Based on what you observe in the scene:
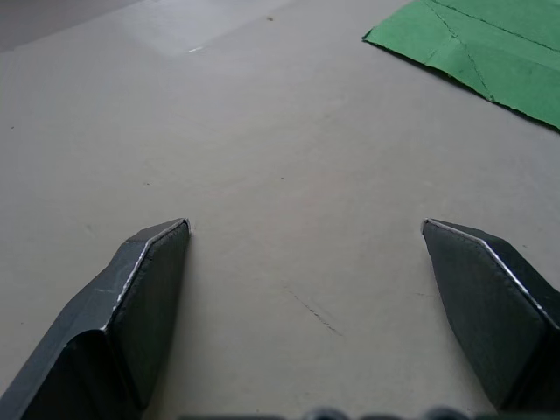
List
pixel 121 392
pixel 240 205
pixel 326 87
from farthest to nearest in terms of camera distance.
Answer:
pixel 326 87
pixel 240 205
pixel 121 392

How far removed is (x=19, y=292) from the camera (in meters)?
0.091

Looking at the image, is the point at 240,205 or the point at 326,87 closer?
the point at 240,205

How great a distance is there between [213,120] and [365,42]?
0.322ft

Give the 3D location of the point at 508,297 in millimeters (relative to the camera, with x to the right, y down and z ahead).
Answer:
(43, 17, 64)

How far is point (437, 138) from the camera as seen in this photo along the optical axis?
5.43 inches

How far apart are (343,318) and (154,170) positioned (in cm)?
7.8

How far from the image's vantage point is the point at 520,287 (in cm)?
6.2

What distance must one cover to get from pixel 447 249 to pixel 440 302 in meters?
0.021

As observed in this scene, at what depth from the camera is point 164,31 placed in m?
0.173

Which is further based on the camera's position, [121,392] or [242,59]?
[242,59]

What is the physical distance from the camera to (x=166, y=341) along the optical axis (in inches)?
3.34

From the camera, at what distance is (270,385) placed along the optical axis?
8.3 centimetres

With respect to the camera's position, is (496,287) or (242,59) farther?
(242,59)

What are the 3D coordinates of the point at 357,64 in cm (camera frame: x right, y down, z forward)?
(3.7, -7.0, 16.6)

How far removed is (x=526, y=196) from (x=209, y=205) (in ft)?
0.368

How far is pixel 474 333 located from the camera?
7.4cm

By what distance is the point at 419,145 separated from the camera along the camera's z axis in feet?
0.442

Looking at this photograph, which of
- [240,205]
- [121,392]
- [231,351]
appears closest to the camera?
[121,392]

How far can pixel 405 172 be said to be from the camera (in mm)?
126

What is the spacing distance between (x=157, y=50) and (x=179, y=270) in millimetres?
117

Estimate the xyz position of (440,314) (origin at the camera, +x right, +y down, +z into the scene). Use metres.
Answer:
(0.044, 0.029, 0.095)

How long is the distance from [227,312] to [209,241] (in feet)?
0.077
